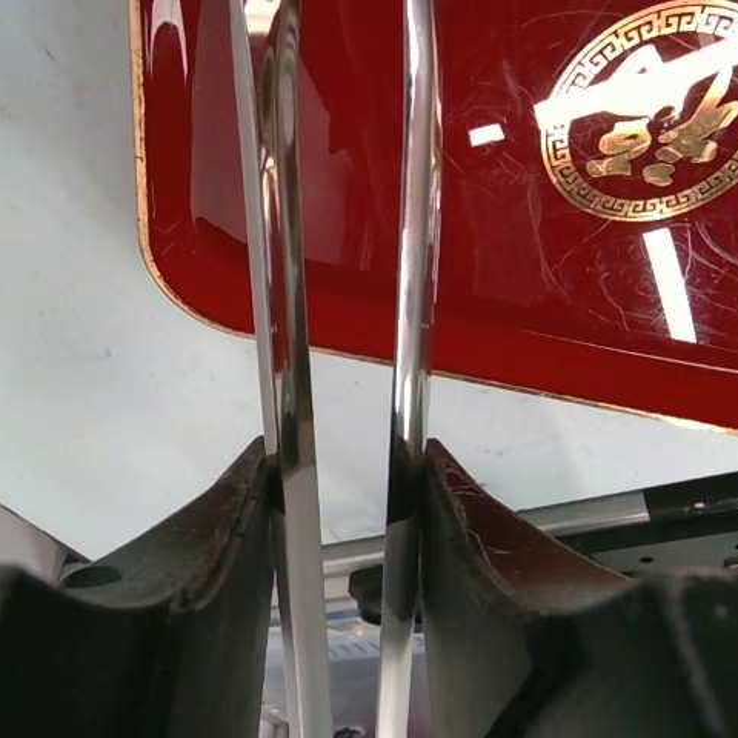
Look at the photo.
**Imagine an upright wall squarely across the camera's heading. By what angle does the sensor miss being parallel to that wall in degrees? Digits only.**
42

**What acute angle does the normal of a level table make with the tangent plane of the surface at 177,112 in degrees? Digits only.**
21

